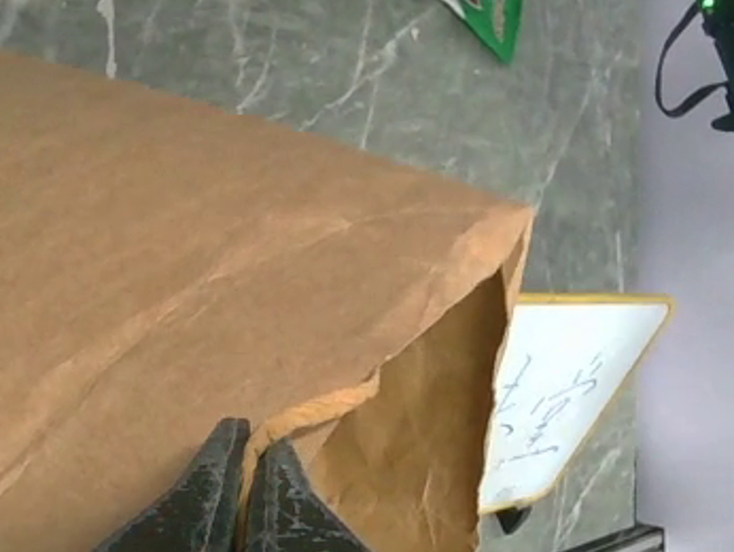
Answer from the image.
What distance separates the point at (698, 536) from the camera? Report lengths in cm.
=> roughly 90.4 cm
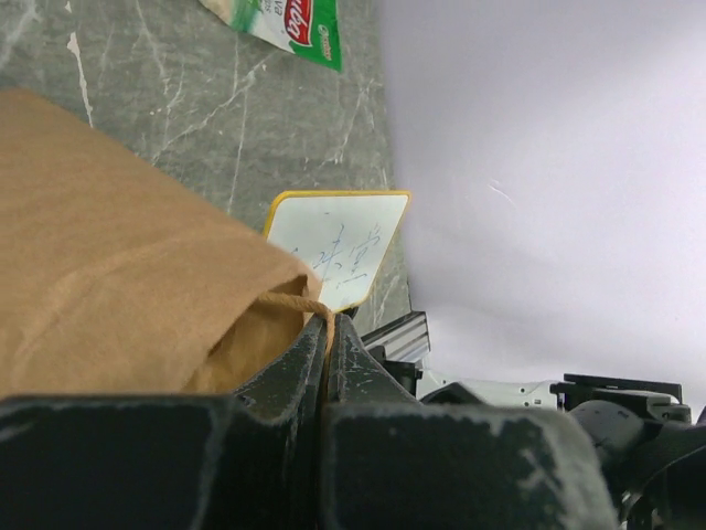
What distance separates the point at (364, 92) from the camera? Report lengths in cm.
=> roughly 84.1 cm
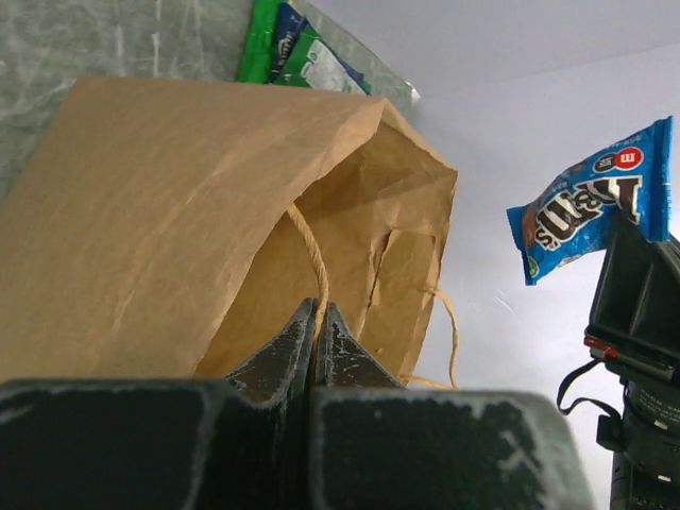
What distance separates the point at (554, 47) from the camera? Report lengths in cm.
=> roughly 73.5 cm
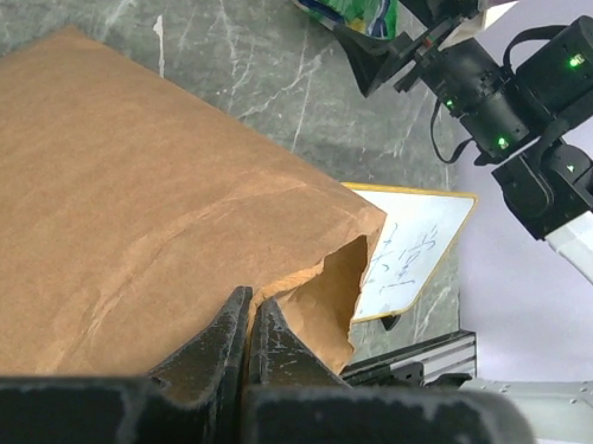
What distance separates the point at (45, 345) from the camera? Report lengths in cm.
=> roughly 14.1 cm
